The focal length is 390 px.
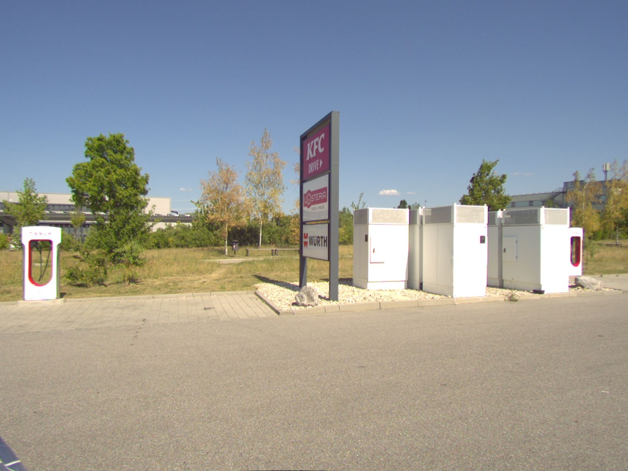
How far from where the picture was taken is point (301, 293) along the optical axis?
10310 mm

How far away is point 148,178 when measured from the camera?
15.9 metres

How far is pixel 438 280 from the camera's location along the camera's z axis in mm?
10399

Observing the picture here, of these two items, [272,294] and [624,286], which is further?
[624,286]

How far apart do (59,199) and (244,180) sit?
50698 mm

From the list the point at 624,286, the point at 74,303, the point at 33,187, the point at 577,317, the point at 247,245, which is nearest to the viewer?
the point at 577,317

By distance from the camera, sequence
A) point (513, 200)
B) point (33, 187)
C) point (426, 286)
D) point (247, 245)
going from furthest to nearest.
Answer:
1. point (247, 245)
2. point (33, 187)
3. point (513, 200)
4. point (426, 286)

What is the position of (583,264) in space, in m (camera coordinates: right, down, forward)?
(9.70, 1.01, 14.73)

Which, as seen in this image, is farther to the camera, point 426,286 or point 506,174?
point 506,174

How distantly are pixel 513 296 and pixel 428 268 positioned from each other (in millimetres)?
2115

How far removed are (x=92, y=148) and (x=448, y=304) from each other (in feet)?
45.4

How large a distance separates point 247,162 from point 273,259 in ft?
30.1

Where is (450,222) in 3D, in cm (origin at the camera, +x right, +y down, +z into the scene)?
(338, -31, 997)

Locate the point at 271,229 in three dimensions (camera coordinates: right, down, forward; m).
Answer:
(-4.11, -0.55, 36.89)

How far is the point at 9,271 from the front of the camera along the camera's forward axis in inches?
474

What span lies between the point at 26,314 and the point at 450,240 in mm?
9791

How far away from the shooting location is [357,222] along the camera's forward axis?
11.6 metres

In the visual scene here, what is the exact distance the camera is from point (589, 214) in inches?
1690

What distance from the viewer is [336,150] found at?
29.6 ft

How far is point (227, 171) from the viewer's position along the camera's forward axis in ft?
87.9

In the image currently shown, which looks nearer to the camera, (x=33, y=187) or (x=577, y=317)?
(x=577, y=317)

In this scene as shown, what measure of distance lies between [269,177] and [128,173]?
16.8 m

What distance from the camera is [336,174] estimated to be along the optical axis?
9003mm
